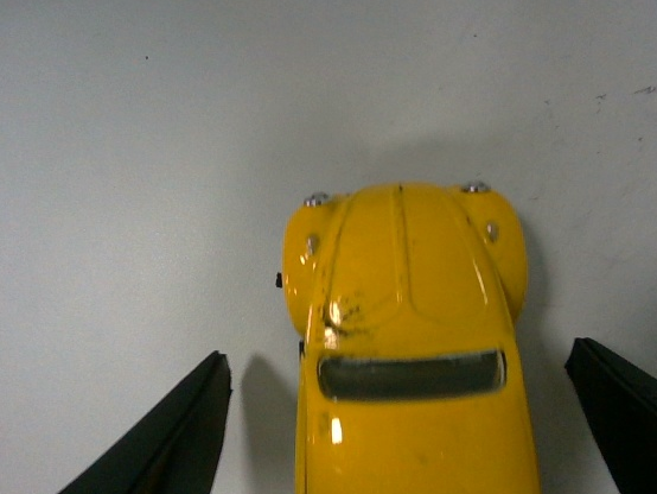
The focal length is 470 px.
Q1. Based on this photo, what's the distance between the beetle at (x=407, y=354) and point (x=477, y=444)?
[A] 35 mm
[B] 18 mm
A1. [B]

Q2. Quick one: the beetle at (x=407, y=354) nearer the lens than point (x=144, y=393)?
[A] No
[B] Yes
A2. [B]

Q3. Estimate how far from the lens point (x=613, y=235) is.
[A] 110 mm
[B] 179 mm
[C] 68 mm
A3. [A]

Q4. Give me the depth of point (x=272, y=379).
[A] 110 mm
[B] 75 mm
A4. [A]

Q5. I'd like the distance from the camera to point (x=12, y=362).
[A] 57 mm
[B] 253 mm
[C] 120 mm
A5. [C]

